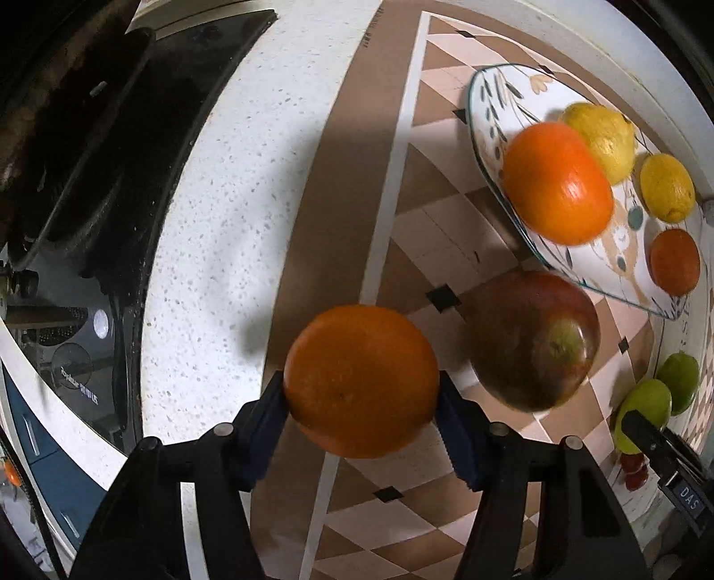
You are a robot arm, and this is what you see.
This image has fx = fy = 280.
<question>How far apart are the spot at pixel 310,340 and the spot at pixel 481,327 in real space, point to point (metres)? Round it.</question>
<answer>0.07</answer>
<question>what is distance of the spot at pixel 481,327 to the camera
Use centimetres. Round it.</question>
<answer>10</answer>
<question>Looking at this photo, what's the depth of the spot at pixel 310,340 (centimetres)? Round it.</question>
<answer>9</answer>
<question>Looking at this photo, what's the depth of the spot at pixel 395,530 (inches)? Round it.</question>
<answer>5</answer>
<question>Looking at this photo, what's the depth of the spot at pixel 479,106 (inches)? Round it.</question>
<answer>4</answer>
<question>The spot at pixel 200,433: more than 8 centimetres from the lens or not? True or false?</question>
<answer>True.</answer>
